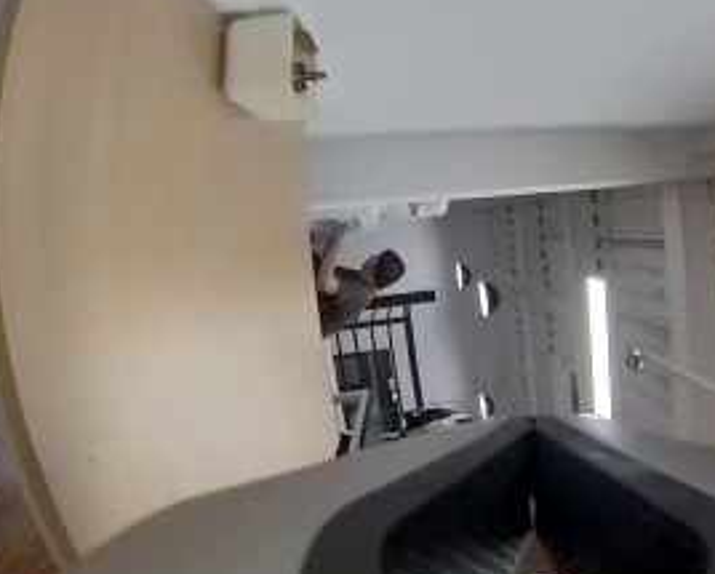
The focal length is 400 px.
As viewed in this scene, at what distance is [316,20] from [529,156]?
3.941 ft

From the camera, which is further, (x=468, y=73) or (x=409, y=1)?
(x=468, y=73)

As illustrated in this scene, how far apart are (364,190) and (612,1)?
3.955ft

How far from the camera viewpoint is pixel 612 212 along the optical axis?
284.4cm

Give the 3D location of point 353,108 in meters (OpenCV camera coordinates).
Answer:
(-0.030, -0.479, 1.050)

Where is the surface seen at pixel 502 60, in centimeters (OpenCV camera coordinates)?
(26.9, -45.9, 69.1)

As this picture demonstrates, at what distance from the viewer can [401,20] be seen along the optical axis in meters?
0.54

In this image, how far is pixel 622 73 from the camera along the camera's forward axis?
2.341ft

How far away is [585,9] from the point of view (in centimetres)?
45.8

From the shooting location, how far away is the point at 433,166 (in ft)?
4.99

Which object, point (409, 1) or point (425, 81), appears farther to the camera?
point (425, 81)

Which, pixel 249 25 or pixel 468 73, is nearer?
pixel 249 25

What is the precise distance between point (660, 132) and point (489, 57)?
1.29m

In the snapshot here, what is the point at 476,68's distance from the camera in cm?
74.0

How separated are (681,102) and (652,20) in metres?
0.72

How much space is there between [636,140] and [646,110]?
0.40 m

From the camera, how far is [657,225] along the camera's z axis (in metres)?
2.22

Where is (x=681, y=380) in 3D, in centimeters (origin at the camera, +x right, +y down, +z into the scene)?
(180.6, 62.7, 181.8)

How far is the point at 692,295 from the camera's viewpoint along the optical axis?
1656 millimetres

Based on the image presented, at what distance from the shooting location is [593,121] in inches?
48.21

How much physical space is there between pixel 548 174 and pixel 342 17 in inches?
48.79
